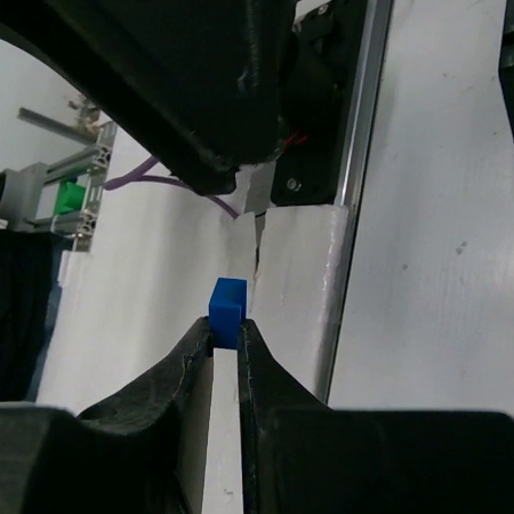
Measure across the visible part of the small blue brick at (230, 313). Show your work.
True size ≈ 1.1 cm
Opposite edges: (209, 313), (245, 313)
Size in pixels = 245 - 209 = 36 px
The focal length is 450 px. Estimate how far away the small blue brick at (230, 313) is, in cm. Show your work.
Depth = focal length × true size / size in pixels = 450 × 1.1 / 36 = 13.8 cm
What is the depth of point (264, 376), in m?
0.09
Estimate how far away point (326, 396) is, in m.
0.35
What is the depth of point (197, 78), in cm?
8.3
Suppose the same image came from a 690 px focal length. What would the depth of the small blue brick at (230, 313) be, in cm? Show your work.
Depth = focal length × true size / size in pixels = 690 × 1.1 / 36 = 21.1 cm
